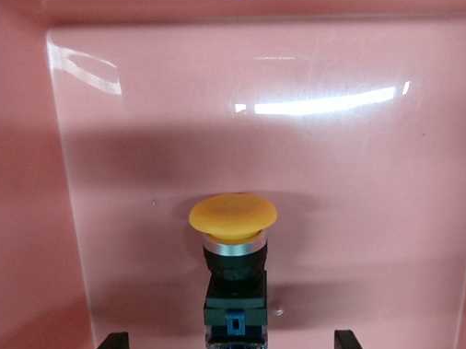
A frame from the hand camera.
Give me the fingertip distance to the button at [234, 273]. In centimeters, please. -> 3.2cm
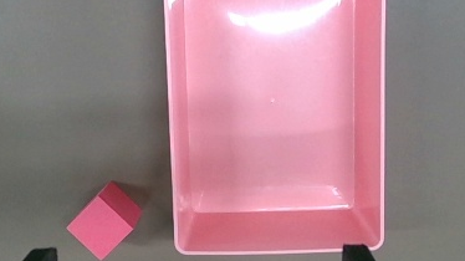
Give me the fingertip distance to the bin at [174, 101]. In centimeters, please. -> 38.9cm
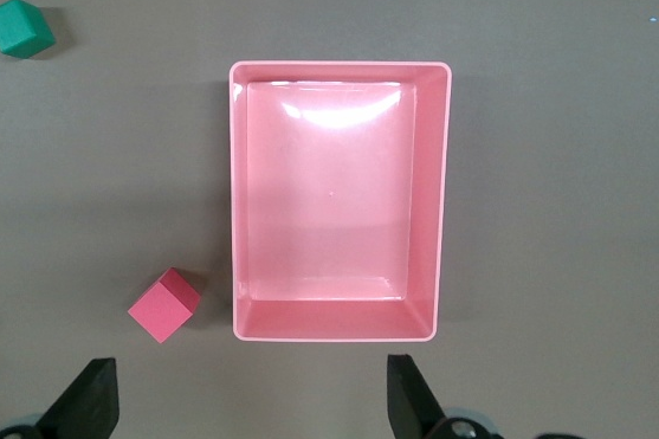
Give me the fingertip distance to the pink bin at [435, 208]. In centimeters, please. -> 40.8cm
